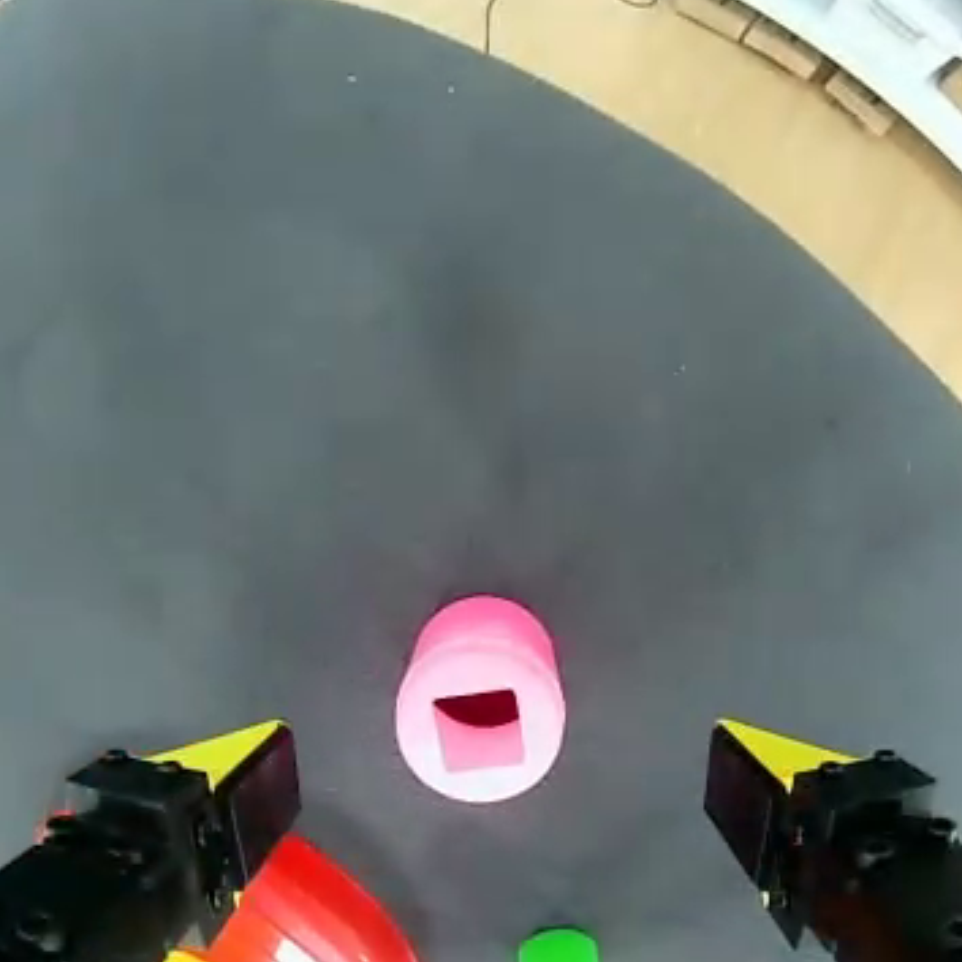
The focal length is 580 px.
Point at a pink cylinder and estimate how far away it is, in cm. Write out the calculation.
Location: (479, 697)
Opposite edges: (398, 699), (563, 699)
Apparent size = 563 − 398 = 165 px
True size ≈ 3.3 cm
Distance = focal length × true size / apparent size = 580 × 3.3 / 165 = 11.6 cm
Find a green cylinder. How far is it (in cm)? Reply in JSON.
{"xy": [558, 957], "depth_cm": 15.7}
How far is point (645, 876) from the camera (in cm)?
16.6
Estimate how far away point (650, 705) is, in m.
0.164
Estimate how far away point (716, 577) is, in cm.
16.3
